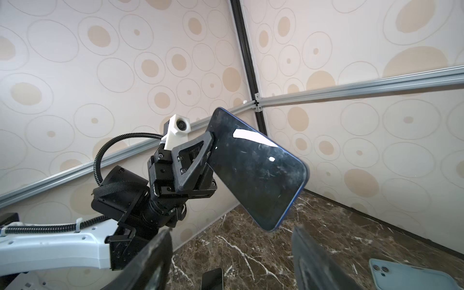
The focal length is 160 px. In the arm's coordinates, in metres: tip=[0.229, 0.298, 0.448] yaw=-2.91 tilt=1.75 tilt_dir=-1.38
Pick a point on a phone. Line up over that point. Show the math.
Phone: at (258, 170)
Spot straight below the gripper: below the picture
Gap right in the picture ≈ 0.029 m
Gap up in the picture ≈ 0.071 m
Picture right, in the arm's axes = (cos(yaw), sin(yaw)) = (cos(-2.91), sin(-2.91)) = (-0.973, -0.230)
Picture up, in the arm's axes = (-sin(yaw), cos(yaw)) = (0.230, -0.973)
Move = gap right × picture right + gap up × picture up = 0.029 × (-0.973, -0.230) + 0.071 × (0.230, -0.973) = (-0.012, -0.076) m
Target = tip + move = (0.229, 0.298) + (-0.012, -0.076) = (0.217, 0.222) m
Length of the move = √((-0.012)² + (-0.076)²) = 0.077 m
Lined up to begin with (within 0.02 m)? 0.077 ≥ 0.02, so no
